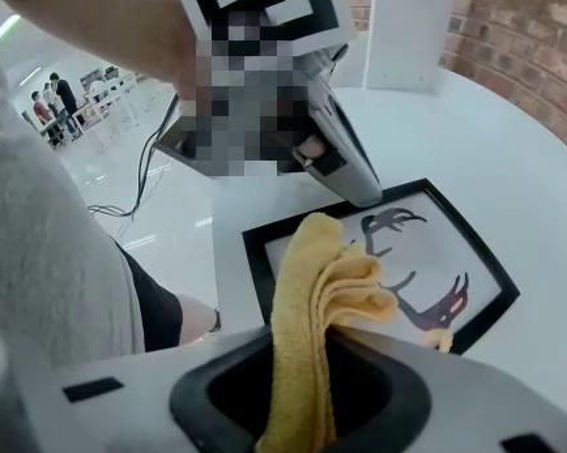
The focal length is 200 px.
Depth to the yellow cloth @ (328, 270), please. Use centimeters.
10.5 cm
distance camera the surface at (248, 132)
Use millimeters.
102 mm
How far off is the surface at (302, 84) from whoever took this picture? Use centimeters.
8.3 cm
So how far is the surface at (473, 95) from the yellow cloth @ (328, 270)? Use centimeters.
57.4 cm
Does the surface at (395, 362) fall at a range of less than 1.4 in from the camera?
No
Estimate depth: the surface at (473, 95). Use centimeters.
29.2 cm
